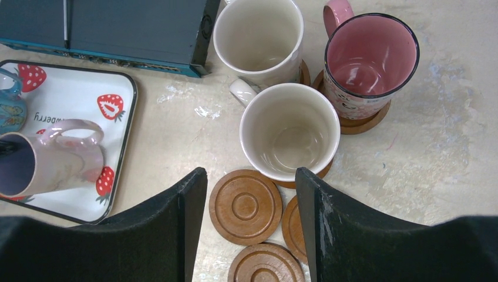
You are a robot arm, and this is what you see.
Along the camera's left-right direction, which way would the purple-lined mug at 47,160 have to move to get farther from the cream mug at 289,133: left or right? Left
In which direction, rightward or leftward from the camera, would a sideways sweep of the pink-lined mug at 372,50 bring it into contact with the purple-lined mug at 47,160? Leftward
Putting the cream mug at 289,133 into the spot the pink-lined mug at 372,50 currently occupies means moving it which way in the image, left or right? Right
